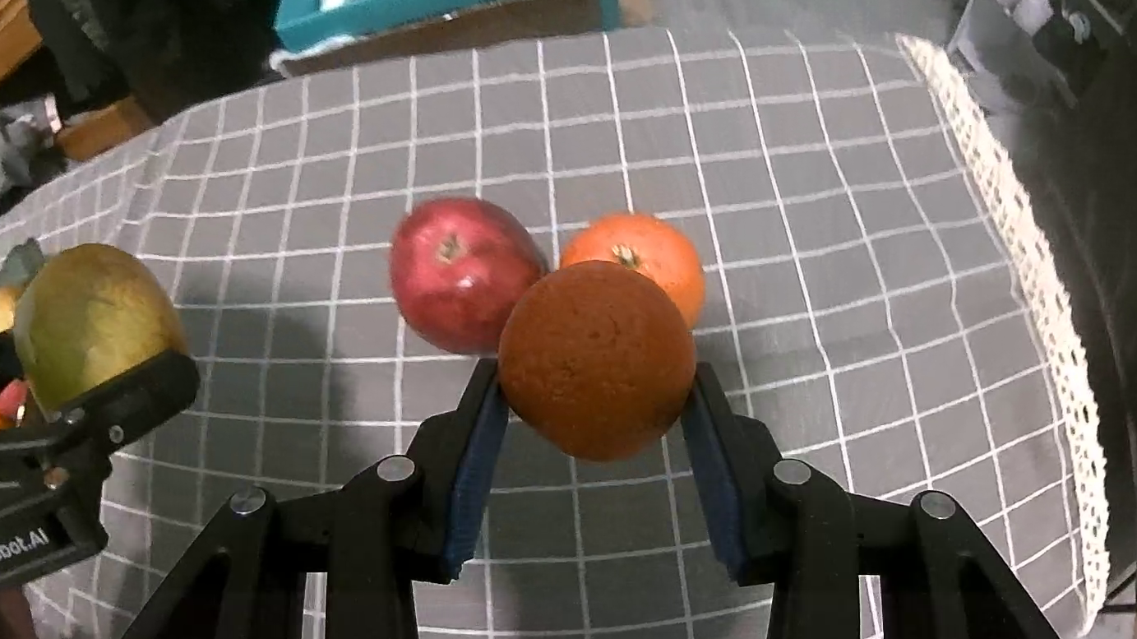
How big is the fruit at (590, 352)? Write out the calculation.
Physical span ≈ 4.1 cm
Endpoints: (522, 298), (674, 420)
Apparent span = √((674 - 522)² + (420 - 298)²) = 195 px
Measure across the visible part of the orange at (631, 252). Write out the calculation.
Physical span ≈ 5.5 cm
Endpoints: (584, 229), (705, 288)
Apparent span = √((705 - 584)² + (288 - 229)²) = 135 px
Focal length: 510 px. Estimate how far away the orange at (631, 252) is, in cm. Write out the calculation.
Distance from the camera = focal length × physical span / apparent span = 510 × 5.5 / 135 = 20.8 cm
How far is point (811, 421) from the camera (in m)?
0.207
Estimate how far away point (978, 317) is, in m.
0.207
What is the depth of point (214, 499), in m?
0.188
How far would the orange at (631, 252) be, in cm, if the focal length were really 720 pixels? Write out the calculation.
Distance from the camera = focal length × physical span / apparent span = 720 × 5.5 / 135 = 29.3 cm
